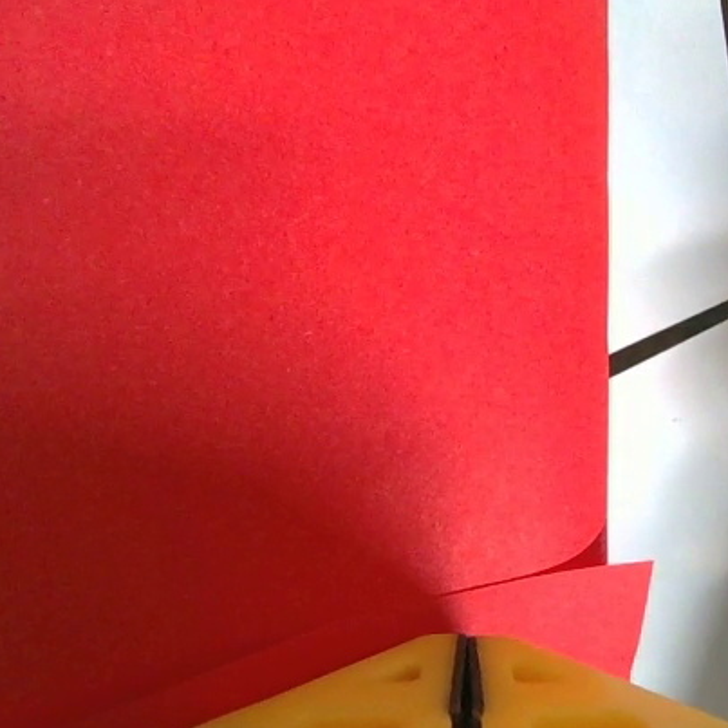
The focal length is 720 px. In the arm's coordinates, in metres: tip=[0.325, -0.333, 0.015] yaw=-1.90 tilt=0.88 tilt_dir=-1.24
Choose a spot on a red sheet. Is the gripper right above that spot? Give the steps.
Red sheet: pixel (246, 241)
Going straight down, the gripper lands at: (437, 656)
Error right in the image: about -0.029 m
Error up in the image: about 0.051 m
Image right, in the arm's axes = (cos(yaw), sin(yaw)) = (cos(-1.90), sin(-1.90)) = (-0.323, -0.946)
Image up, in the arm's axes = (-sin(yaw), cos(yaw)) = (0.946, -0.323)
Move = error right * image right + error up * image up = -0.029 * (-0.323, -0.946) + 0.051 * (0.946, -0.323) = (0.058, 0.011) m
New position = tip + move = (0.325, -0.333) + (0.058, 0.011) = (0.383, -0.322) m
Length of the move = sqrt(0.058^2 + 0.011^2) = 0.059 m
Lined up (within 0.02 m)? 0.059 >= 0.02, so no
